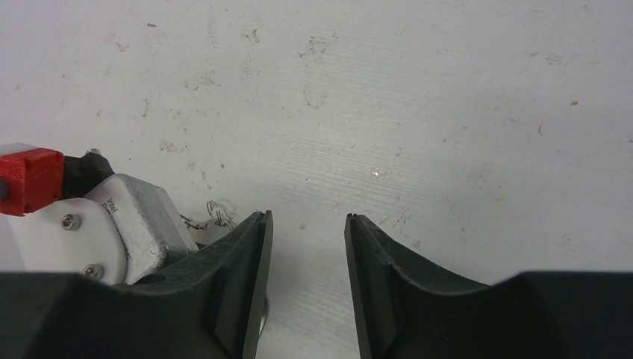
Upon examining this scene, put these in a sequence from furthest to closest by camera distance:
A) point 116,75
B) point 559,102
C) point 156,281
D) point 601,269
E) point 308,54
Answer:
point 116,75 > point 308,54 > point 559,102 > point 601,269 > point 156,281

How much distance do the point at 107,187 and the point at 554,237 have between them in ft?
0.86

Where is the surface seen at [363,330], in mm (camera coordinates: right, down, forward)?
(16, 50, 106)

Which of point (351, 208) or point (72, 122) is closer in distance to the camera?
point (351, 208)

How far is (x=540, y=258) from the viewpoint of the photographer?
220 millimetres

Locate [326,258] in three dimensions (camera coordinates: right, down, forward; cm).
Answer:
(1.0, 6.3, 25.8)

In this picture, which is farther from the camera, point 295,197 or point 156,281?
point 295,197

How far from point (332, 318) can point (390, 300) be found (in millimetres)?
196

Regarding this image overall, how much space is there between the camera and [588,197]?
0.715ft

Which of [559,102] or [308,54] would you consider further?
[308,54]

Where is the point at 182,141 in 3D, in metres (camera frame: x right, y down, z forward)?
(-0.127, -0.036, 0.311)

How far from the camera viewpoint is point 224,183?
29.2 cm

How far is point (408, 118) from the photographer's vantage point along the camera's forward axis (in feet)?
0.85

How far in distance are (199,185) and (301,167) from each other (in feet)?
0.32

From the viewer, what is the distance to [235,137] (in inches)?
11.68

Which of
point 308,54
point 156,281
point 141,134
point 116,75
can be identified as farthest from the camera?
point 116,75

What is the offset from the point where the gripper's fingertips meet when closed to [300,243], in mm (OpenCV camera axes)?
(-8, 34, 116)

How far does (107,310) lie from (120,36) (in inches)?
16.03

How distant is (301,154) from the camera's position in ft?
0.91

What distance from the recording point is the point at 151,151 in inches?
12.56

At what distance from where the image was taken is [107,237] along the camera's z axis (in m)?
0.10

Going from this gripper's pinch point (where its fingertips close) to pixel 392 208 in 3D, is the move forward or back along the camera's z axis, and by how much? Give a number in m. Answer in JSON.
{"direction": "forward", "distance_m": 0.102}

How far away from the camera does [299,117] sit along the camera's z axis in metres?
0.28

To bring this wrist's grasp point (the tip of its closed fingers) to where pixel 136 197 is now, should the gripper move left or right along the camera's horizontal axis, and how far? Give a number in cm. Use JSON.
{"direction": "left", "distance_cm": 5.8}

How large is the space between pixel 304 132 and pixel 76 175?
19.0cm

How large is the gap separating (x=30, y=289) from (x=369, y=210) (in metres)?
0.23

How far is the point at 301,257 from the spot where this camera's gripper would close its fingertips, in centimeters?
12.3
